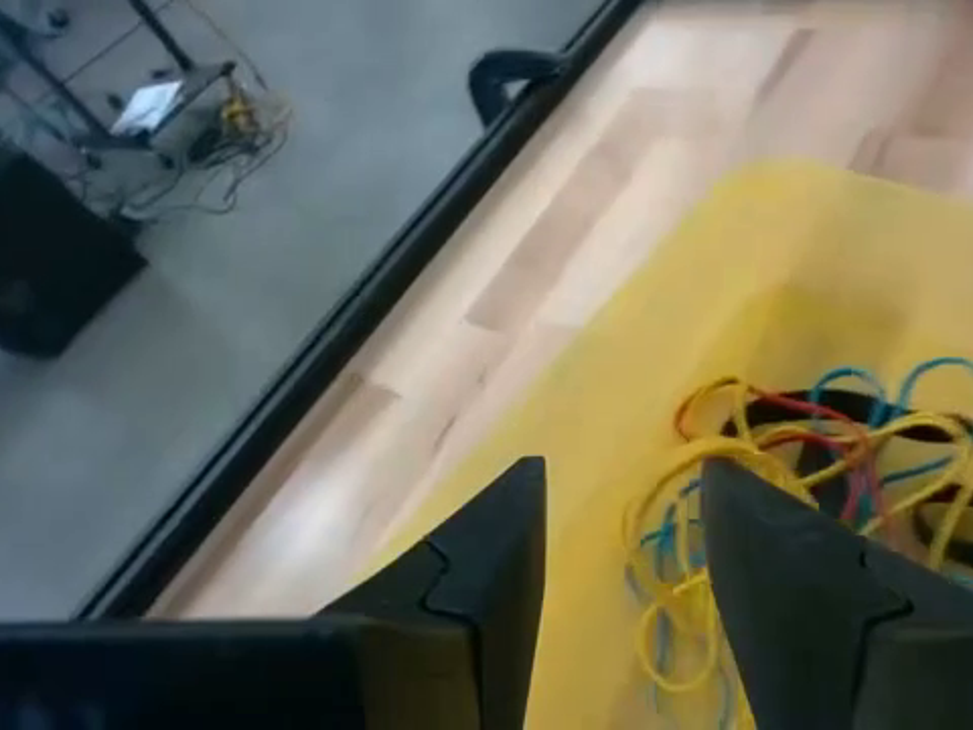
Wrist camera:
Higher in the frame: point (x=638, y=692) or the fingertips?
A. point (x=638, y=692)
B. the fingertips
B

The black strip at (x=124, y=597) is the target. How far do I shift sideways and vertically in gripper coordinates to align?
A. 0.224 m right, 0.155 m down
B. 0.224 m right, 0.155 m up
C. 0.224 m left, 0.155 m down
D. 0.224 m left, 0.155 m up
C

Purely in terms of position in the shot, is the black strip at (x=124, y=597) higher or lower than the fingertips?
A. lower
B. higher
A

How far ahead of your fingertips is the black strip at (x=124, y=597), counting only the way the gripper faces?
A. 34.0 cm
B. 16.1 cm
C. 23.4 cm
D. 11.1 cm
B

